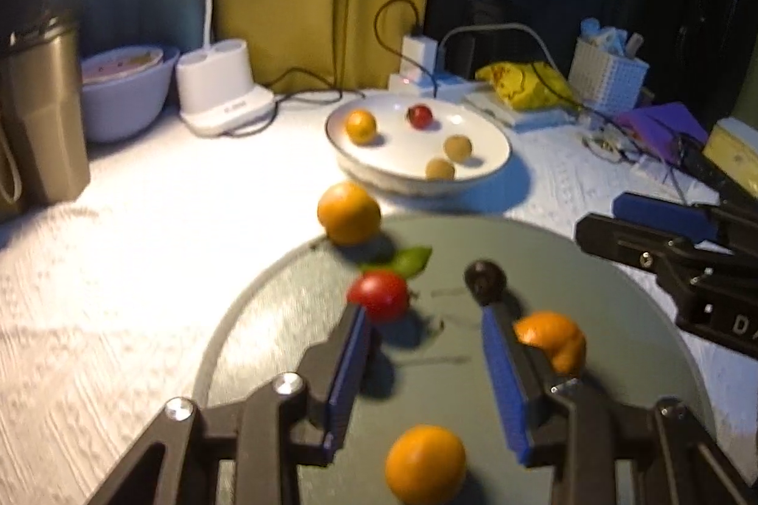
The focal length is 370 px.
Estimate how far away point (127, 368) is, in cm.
14.6
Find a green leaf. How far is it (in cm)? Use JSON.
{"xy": [410, 261], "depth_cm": 24.7}
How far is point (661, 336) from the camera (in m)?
0.224
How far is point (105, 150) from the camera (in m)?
0.290
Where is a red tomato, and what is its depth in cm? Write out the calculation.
Position in the image: (379, 292)
Edges: (361, 277), (404, 314)
Size in the image = √((404 − 361)² + (314 − 277)²) = 57 px
True size ≈ 3.1 cm
Depth = focal length × true size / size in the image = 370 × 3.1 / 57 = 20.1 cm
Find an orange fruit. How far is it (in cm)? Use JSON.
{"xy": [426, 459], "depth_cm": 12.3}
